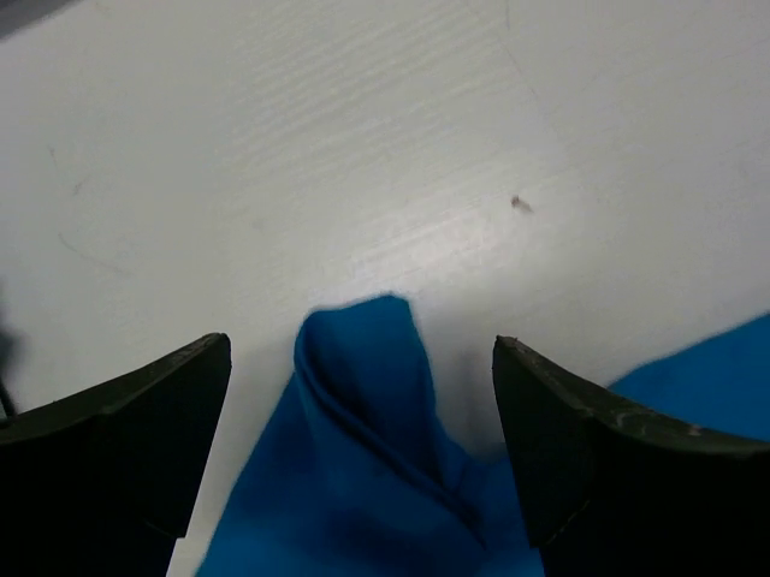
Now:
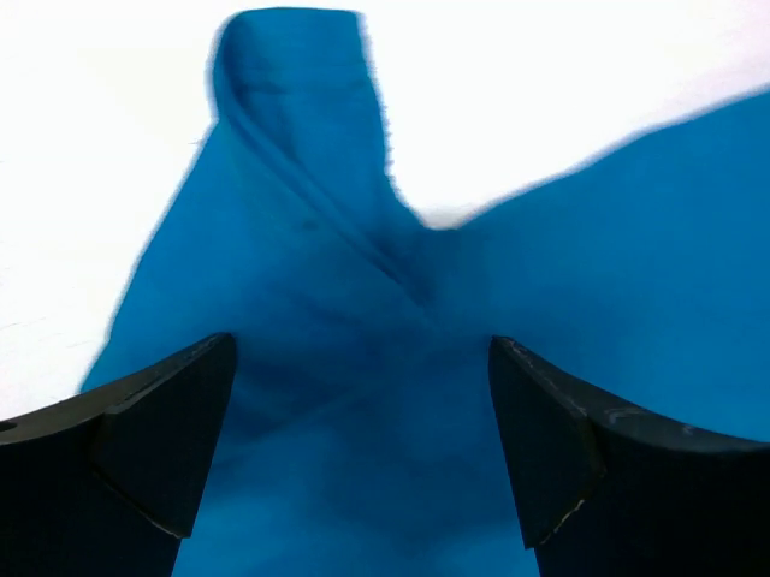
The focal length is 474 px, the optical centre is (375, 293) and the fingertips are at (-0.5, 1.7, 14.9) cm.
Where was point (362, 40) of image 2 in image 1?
[414, 319]
